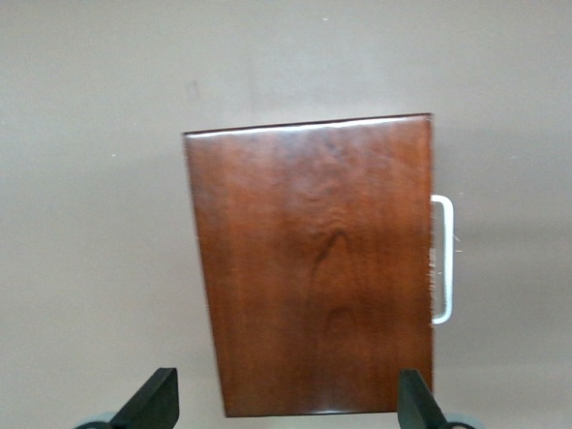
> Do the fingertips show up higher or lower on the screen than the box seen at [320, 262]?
Lower.
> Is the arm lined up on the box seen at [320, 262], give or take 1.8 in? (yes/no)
Yes.
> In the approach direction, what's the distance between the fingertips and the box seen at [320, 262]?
251 mm.
